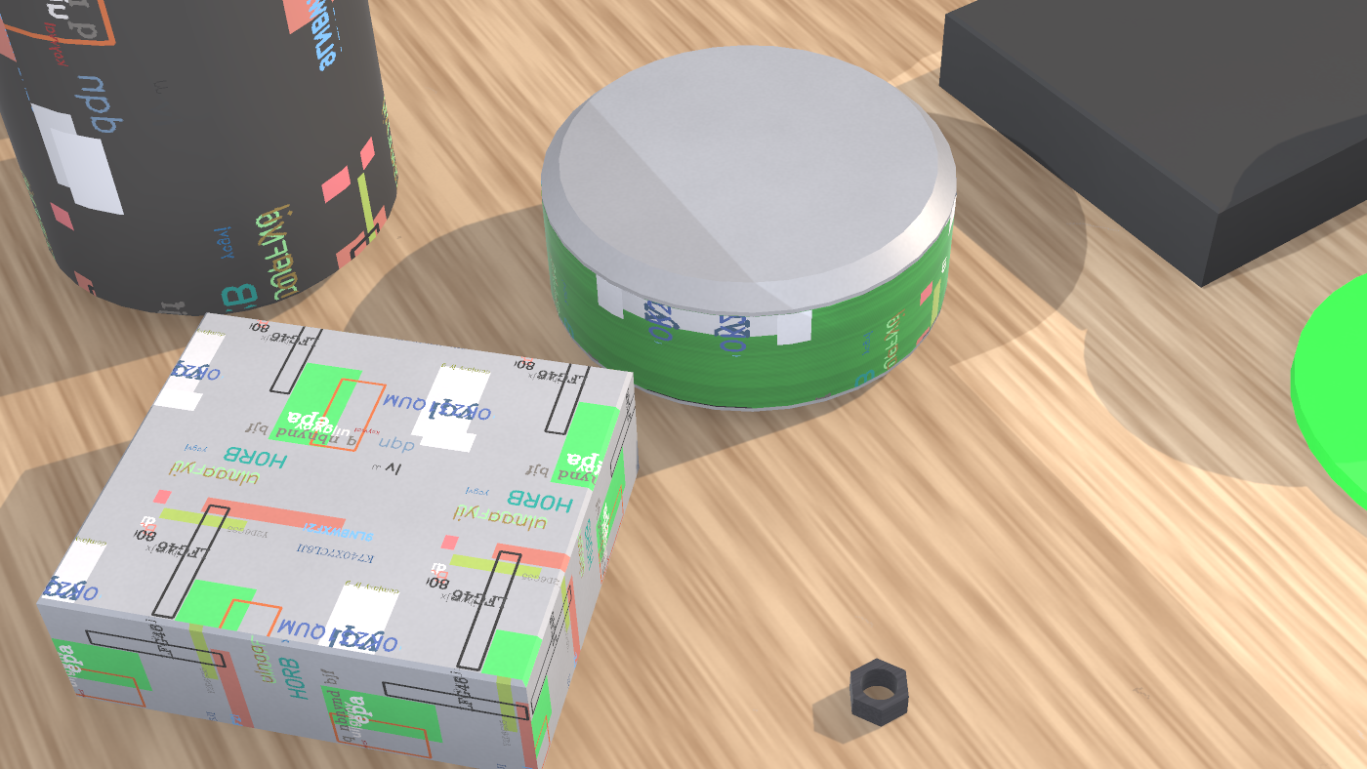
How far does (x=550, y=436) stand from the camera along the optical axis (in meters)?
0.33

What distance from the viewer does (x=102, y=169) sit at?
363 millimetres

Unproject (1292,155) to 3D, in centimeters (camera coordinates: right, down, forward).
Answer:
(12.9, -4.9, 39.2)

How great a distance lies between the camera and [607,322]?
366 mm

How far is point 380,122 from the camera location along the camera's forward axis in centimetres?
39.8

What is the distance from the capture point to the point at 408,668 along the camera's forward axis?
0.30 m

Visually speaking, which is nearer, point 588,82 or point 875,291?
point 875,291

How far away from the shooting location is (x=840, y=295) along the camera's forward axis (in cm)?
35.2

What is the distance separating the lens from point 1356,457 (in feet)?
1.17

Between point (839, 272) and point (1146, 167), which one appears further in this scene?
point (1146, 167)

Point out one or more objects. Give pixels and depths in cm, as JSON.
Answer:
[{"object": "can", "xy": [749, 226], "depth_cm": 36.1}, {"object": "nut", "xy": [883, 678], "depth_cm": 32.5}]

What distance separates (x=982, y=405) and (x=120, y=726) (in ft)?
0.58

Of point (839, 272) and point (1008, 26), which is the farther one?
point (1008, 26)

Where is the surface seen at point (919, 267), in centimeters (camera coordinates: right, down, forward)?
(4.6, -2.3, 36.2)

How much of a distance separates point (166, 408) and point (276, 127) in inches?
2.47

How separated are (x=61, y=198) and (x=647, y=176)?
0.392ft

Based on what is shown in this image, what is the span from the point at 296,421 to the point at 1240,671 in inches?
6.87

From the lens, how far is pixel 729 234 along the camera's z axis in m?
0.36
